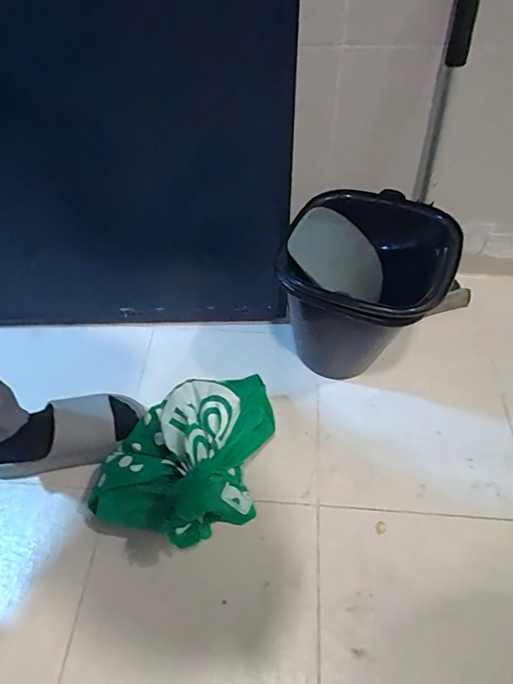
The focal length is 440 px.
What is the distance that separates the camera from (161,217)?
2.352 ft

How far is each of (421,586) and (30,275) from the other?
2.713 feet

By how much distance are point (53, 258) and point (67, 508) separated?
0.46 metres

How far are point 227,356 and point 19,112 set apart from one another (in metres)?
0.50

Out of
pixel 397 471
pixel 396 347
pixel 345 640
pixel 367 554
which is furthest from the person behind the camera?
pixel 396 347

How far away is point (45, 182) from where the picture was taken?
744 millimetres

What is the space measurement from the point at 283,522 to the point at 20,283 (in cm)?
65.8

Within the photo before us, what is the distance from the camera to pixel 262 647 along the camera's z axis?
523 millimetres

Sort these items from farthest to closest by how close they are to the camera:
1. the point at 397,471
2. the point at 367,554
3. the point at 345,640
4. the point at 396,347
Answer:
the point at 396,347, the point at 397,471, the point at 367,554, the point at 345,640

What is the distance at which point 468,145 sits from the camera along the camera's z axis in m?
0.64

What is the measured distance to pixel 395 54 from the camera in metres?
0.57

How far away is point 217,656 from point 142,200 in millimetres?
642

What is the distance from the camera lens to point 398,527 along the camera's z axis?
59.6 cm

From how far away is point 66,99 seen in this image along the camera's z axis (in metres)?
0.63

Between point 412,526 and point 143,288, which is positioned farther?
point 143,288

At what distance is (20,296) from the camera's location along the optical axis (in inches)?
33.83

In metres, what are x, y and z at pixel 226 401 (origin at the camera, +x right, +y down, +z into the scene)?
(-0.040, 0.079, 0.589)

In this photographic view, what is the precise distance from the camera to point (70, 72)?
23.63 inches

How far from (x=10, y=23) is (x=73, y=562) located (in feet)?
2.35

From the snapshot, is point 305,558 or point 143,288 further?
point 143,288

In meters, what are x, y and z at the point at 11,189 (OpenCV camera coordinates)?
(-0.425, -0.265, 0.763)

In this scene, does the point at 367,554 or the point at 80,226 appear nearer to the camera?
the point at 367,554

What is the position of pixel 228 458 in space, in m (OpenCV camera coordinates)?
(-0.035, 0.148, 0.558)
